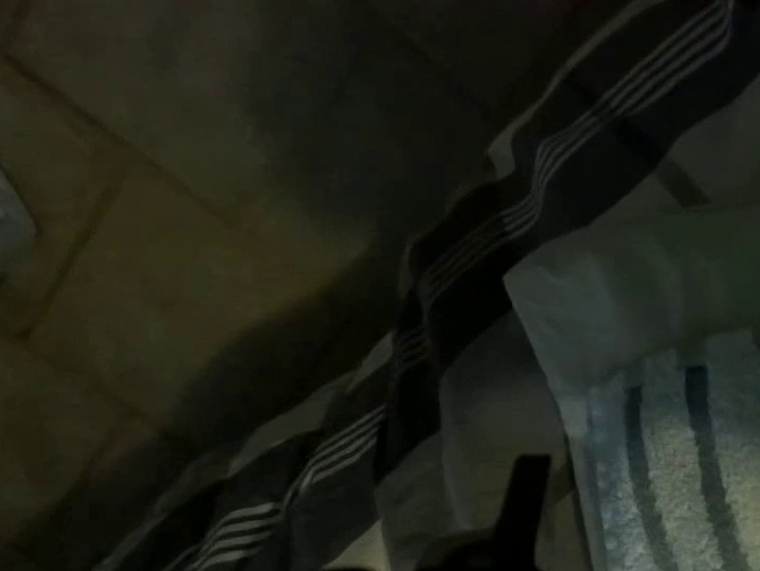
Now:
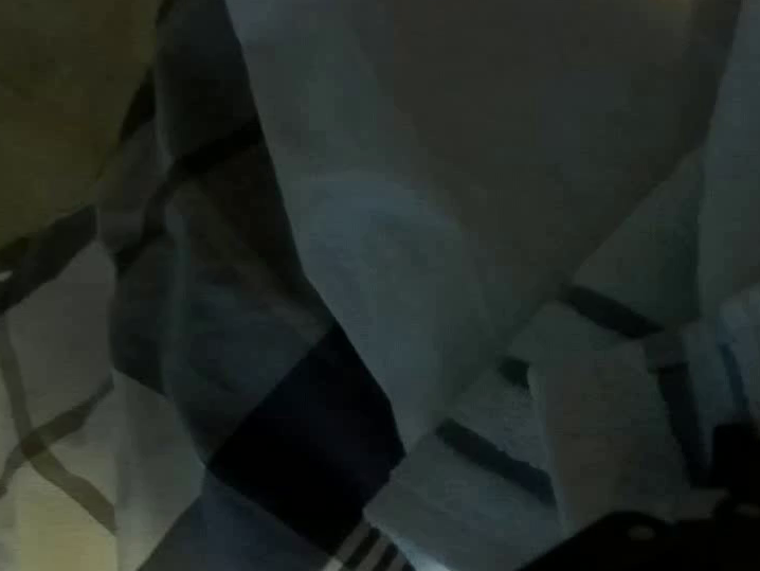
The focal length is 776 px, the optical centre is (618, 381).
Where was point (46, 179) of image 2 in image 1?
[239, 293]
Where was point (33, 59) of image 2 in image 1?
[234, 188]
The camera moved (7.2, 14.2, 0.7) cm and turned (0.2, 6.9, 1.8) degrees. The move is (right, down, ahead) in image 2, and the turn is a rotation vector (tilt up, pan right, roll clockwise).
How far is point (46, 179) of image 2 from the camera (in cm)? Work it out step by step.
Same point in image 1: (239, 293)
Lens distortion: small
Corrected for the turn = (239, 293) rotated by (-0.2, -6.9, -1.8) degrees = (113, 304)
Shift in y = 304 - 179 = 125 px
Pixels from centre = 304 - 381 = -77 px
Depth = (focal length * move down - pixels from centre * move ahead) / shift = (776 * 14.2 - (-77) * 0.7) / 125 = (11019.2 - (-53.9)) / 125 = 11073.1 / 125 = 88.6 cm
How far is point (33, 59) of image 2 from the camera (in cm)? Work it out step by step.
Same point in image 1: (234, 188)
Lens distortion: small
Corrected for the turn = (234, 188) rotated by (-0.2, -6.9, -1.8) degrees = (104, 192)
Shift in y = 192 - 59 = 133 px
Pixels from centre = 192 - 381 = -189 px
Depth = (focal length * move down - pixels from centre * move ahead) / shift = (776 * 14.2 - (-189) * 0.7) / 133 = (11019.2 - (-132.3)) / 133 = 11151.5 / 133 = 83.8 cm
